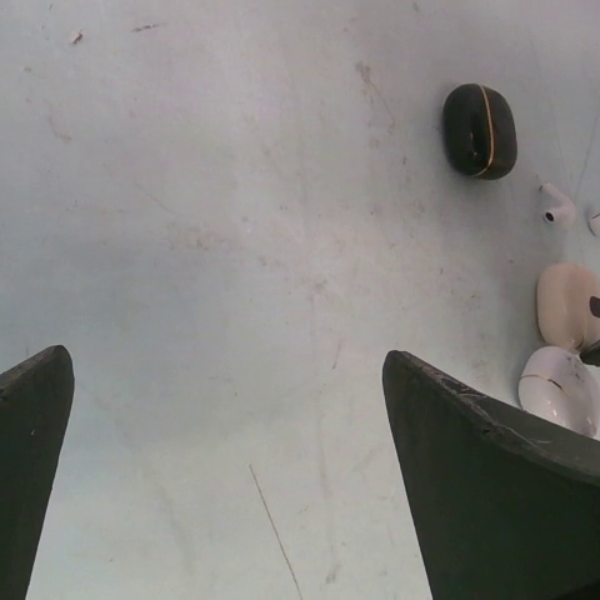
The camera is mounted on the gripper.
Q1. Depth of the white earbud at [561, 213] from the viewer in cm?
A1. about 33 cm

Q2. Find the true width of the small black case. Give it in cm.
A2. about 4 cm

